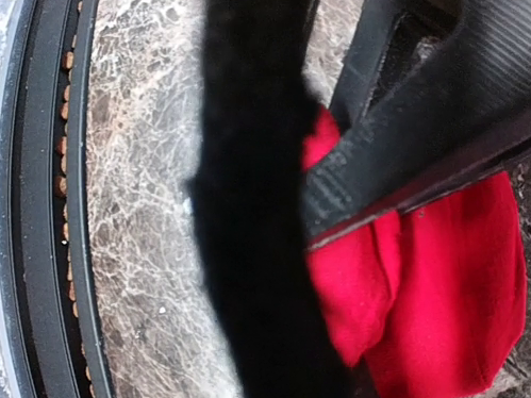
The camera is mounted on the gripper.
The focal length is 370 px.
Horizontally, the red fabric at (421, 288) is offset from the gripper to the right.
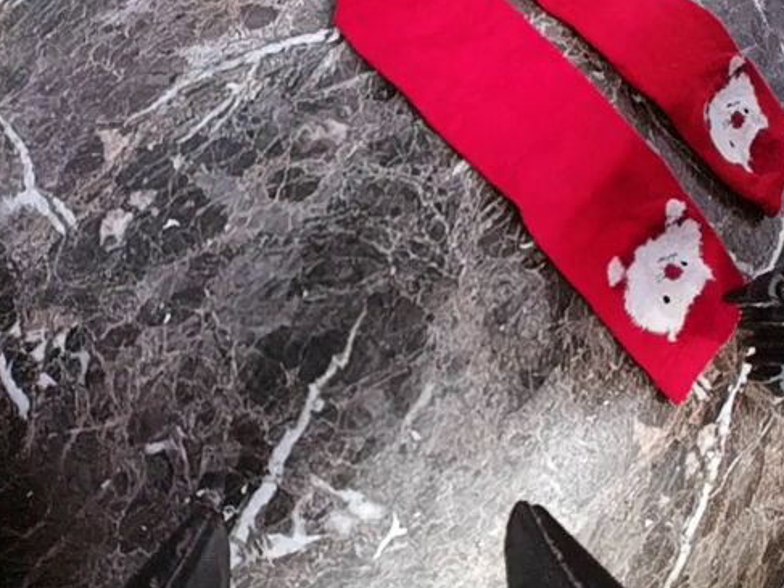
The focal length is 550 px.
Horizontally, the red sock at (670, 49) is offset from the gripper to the right.
